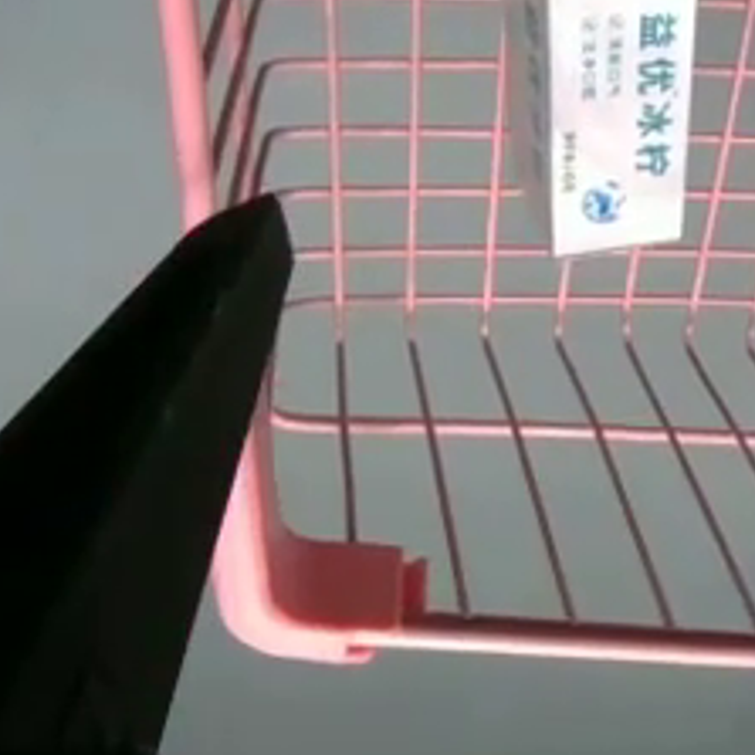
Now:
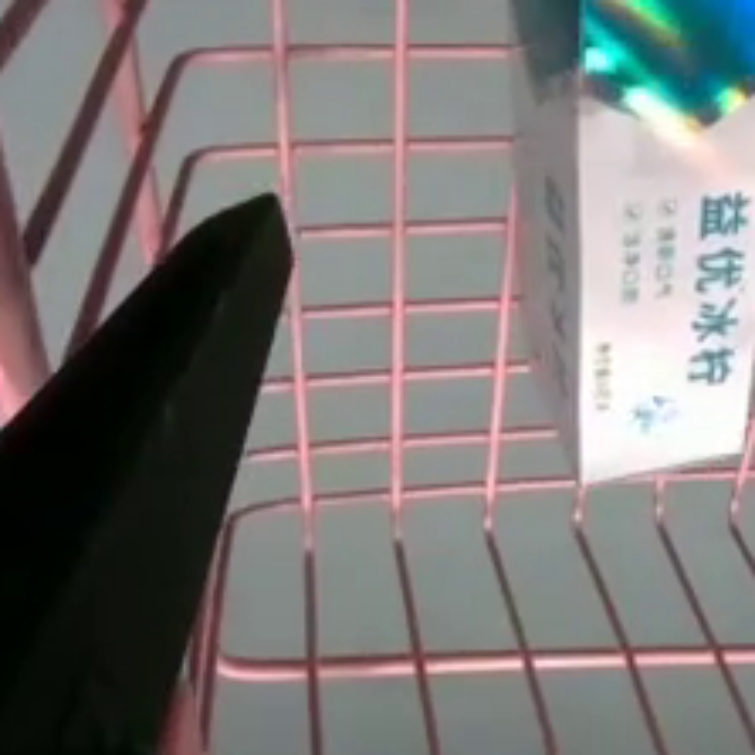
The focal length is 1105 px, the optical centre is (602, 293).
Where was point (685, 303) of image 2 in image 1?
[631, 102]
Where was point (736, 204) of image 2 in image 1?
[666, 22]
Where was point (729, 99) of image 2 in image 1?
out of view
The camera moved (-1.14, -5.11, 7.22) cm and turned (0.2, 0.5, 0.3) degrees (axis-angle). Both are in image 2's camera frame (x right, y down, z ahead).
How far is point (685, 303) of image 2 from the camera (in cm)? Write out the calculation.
Same point in image 1: (631, 102)
Lens distortion: small
Corrected for the turn = (631, 102) rotated by (-0.2, -0.5, -0.3) degrees = (620, 106)
Shift in y = 106 - 303 = -197 px
Pixels from centre = 106 - 293 = -187 px
Depth = (focal length × move down - pixels from centre × move ahead) / shift = (1105 × (-5.11) - (-187) × 7.22) / (-197) = (-5646.55 - (-1350.14)) / (-197) = -4296.41 / (-197) = 21.8 cm
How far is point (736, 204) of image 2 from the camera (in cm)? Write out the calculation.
Same point in image 1: (666, 22)
Lens distortion: small
Corrected for the turn = (666, 22) rotated by (-0.2, -0.5, -0.3) degrees = (655, 26)
Shift in y = 26 - 204 = -178 px
Pixels from centre = 26 - 293 = -267 px
Depth = (focal length × move down - pixels from centre × move ahead) / shift = (1105 × (-5.11) - (-267) × 7.22) / (-178) = (-5646.55 - (-1927.74)) / (-178) = -3718.81 / (-178) = 20.9 cm
